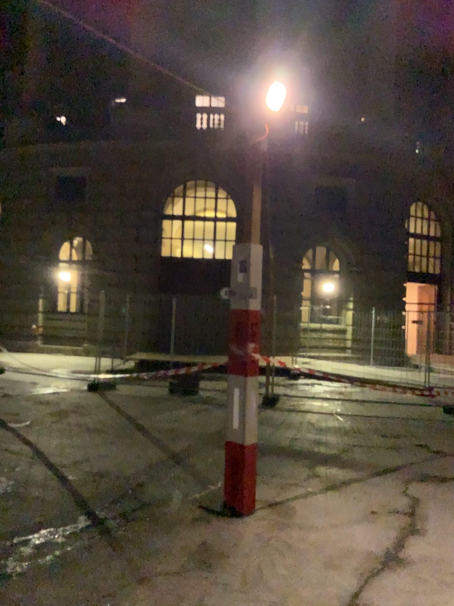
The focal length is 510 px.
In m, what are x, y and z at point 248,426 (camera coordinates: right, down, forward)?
(0.17, 0.98, 3.85)

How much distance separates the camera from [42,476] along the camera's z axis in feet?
13.9

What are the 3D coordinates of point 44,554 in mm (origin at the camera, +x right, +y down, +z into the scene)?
(-1038, 1474, 2906)

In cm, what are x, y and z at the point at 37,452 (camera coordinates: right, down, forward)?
(-180, 149, 486)

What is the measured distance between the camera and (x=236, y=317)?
3.79m

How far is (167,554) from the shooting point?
3.01 m

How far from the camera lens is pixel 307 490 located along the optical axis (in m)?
4.39

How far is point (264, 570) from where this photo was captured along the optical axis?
287cm

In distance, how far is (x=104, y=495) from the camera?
3914 mm

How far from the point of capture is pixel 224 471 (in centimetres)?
382

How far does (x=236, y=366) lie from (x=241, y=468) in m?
0.75

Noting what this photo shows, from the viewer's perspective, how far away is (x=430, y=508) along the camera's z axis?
13.3 feet

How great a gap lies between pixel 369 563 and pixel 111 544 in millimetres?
1556

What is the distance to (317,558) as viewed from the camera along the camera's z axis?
305cm
